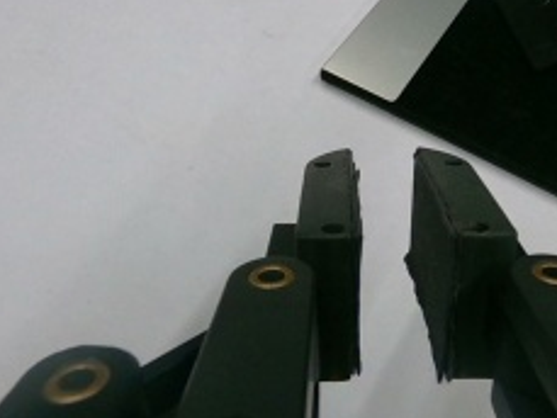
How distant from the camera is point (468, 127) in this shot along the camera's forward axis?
6.86 inches

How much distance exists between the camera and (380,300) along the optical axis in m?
0.148

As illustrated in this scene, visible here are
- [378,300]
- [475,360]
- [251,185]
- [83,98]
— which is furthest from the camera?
[83,98]

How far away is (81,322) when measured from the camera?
150 millimetres

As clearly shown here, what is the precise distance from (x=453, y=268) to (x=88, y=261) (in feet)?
0.369

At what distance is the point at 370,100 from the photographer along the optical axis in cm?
18.3

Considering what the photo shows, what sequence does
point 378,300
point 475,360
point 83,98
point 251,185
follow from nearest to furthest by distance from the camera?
point 475,360 → point 378,300 → point 251,185 → point 83,98

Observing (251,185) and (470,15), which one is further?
(470,15)

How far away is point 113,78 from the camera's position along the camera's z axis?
19.4 centimetres

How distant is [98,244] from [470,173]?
0.360ft

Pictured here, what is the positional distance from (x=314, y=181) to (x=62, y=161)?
10.6cm

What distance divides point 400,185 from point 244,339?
4.34 inches

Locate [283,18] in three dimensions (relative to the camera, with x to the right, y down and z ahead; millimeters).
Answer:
(3, -73, 206)

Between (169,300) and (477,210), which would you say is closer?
(477,210)

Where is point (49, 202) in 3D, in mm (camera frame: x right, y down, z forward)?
(-68, -2, 169)

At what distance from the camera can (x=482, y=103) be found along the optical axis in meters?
0.179

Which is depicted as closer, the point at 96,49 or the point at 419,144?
the point at 419,144

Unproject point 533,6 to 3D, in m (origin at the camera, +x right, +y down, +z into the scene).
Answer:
(0.095, -0.076, 0.186)

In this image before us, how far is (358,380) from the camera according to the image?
137mm

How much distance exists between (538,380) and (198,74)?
158 millimetres

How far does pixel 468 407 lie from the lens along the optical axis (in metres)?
0.132

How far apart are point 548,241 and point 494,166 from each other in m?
0.031

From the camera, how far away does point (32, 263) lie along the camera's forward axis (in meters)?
0.159
